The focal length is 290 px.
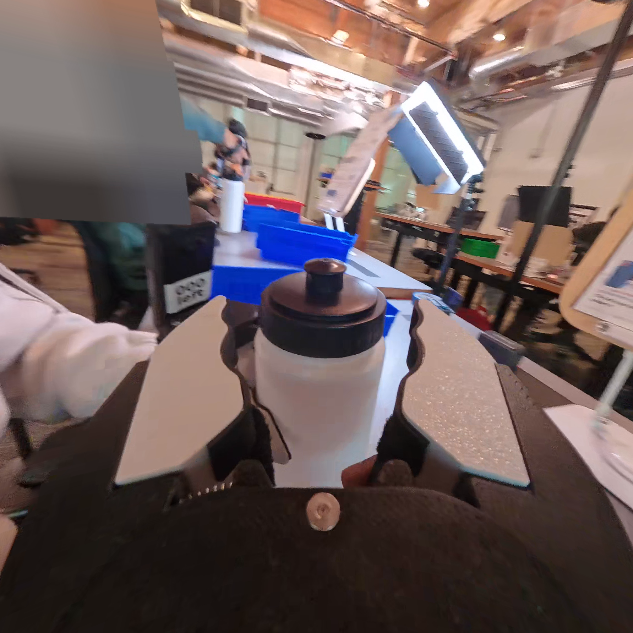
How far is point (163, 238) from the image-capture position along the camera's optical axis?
185 mm

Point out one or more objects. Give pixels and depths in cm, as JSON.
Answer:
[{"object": "tilted light panel", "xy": [439, 143], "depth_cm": 73.1}, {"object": "lid", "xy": [323, 320], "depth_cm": 12.7}]

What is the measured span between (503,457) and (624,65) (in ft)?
18.666

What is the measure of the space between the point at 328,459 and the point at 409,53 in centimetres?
586.8

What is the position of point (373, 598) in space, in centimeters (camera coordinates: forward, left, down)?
(4.1, -0.8, 4.0)

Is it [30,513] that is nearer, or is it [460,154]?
[30,513]

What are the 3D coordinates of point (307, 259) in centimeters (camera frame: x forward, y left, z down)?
(87.7, 2.5, -17.4)

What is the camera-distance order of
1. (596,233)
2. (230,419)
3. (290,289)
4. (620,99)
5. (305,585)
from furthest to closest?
(620,99) → (596,233) → (290,289) → (230,419) → (305,585)

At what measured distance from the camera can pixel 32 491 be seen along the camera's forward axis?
2.775 ft

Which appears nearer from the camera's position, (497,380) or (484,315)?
(497,380)

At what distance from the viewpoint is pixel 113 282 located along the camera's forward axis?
3.127 feet

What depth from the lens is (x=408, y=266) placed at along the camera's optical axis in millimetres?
4116

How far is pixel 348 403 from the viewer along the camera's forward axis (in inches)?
5.62

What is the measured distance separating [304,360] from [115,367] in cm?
26.3

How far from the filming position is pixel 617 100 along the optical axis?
3.474 metres

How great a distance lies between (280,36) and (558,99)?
4.067 meters

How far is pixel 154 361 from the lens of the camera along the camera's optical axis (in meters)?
0.088

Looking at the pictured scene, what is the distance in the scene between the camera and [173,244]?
0.192 meters
